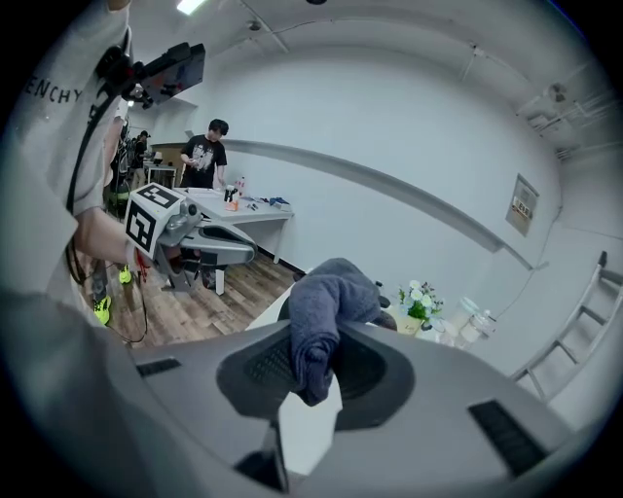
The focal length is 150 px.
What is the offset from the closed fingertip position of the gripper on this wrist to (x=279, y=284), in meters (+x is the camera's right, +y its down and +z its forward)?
(-0.393, 0.394, 1.596)

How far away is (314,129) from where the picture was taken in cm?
140.2

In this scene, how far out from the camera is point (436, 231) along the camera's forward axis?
1.24 m

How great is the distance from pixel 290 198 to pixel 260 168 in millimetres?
674

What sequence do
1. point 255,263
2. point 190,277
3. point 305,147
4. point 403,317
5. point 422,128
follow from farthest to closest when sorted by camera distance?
1. point 255,263
2. point 305,147
3. point 422,128
4. point 403,317
5. point 190,277

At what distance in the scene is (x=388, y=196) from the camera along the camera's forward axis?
53.22 inches

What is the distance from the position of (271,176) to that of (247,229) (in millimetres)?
887

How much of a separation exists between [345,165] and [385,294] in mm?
1521

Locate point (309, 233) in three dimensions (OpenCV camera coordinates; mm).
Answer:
(-54, -162, 1798)

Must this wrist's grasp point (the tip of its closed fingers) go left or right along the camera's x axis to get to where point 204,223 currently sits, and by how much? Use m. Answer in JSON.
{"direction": "left", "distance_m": 0.173}

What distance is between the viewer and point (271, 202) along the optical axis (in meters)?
1.76

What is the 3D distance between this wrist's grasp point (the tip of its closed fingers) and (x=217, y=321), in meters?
1.28

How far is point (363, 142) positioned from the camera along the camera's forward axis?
1251 millimetres

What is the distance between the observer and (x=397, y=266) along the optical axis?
1471 millimetres

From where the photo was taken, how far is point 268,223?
78.79 inches

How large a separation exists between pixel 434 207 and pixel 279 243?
73.74 inches

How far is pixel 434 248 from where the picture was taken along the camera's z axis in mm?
1281

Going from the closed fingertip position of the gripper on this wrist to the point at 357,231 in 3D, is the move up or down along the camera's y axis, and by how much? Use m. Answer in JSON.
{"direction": "up", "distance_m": 0.228}

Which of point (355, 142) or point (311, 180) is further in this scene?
point (311, 180)

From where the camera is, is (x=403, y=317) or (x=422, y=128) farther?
(x=422, y=128)

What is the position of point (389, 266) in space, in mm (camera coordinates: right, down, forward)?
(839, 208, 1506)

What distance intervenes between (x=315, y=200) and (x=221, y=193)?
1.15 m

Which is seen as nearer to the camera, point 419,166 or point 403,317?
point 403,317

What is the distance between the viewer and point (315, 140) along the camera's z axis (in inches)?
56.33

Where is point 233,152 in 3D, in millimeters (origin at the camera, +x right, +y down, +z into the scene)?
(-1309, -1551, 1986)

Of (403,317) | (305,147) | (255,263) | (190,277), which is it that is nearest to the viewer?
(190,277)

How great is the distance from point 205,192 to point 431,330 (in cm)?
210.1
